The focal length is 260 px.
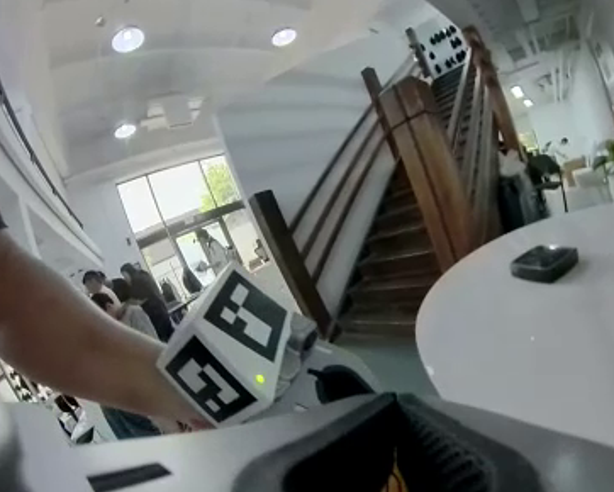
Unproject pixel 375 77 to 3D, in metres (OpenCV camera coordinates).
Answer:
(0.761, -2.282, 3.058)

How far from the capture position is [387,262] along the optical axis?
206.5cm

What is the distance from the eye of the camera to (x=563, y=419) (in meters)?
0.073

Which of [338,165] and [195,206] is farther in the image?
[195,206]

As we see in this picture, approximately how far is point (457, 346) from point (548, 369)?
0.088 metres

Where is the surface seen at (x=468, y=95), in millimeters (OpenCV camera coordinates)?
(1028, -1092, 1401)

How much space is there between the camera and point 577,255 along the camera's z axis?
18.2cm

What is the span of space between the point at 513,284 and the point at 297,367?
0.837ft

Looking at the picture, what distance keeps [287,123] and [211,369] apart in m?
2.532

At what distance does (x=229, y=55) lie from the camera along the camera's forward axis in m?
5.309

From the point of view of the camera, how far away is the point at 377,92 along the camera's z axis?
3050 mm

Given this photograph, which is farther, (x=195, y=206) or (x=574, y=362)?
(x=195, y=206)

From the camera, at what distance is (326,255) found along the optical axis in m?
2.290

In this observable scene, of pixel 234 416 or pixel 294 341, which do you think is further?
pixel 294 341

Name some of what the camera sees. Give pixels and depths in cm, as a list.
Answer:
- black square box [545,260]: 20.1 cm

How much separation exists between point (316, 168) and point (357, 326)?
148.7 cm

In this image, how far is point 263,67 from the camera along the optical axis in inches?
236.56

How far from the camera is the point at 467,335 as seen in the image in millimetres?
200
